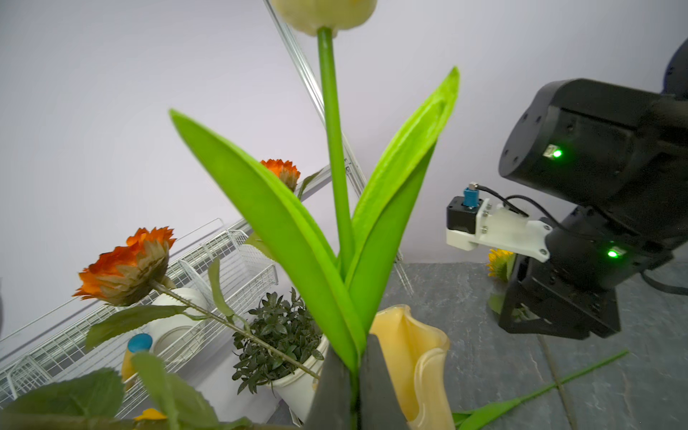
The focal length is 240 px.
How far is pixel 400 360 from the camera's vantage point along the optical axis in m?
0.293

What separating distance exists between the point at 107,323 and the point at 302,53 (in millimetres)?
798

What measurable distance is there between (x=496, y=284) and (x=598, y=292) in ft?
1.332

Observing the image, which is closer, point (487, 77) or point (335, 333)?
point (335, 333)

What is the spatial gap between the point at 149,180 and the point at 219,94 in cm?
26.2

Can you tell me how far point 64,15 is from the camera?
45.1 centimetres

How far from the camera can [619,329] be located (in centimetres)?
17.6

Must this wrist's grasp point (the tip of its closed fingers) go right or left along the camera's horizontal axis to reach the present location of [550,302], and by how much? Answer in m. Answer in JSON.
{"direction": "right", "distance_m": 0.164}

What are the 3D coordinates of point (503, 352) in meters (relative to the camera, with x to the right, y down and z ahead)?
(0.271, 0.228, 0.418)

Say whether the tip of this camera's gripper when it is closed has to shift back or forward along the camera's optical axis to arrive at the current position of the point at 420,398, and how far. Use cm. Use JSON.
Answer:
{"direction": "forward", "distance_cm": 10.3}

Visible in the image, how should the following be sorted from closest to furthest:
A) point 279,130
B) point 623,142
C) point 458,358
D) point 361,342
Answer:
1. point 361,342
2. point 623,142
3. point 458,358
4. point 279,130

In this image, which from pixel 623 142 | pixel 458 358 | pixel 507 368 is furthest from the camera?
pixel 458 358

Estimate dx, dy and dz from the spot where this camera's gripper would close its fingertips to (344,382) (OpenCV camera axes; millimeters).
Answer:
(-1, -5, -26)

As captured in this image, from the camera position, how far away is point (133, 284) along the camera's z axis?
0.237 m

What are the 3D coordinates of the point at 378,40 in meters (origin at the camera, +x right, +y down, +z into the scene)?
(0.080, -0.404, 0.609)

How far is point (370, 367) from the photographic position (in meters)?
0.067

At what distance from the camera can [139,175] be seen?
48.8 cm

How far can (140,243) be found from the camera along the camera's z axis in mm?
244

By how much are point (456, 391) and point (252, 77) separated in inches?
32.47

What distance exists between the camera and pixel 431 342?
9.44 inches

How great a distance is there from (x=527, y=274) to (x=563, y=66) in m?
0.429

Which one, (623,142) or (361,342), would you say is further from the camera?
(623,142)

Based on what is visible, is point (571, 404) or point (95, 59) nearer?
point (571, 404)

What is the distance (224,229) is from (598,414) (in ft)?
2.276

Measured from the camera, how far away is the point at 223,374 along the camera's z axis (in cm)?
54.3

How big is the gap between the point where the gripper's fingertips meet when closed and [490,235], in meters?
0.201

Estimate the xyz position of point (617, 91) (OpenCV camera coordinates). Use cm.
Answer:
(16.3, -6.8, 14.5)
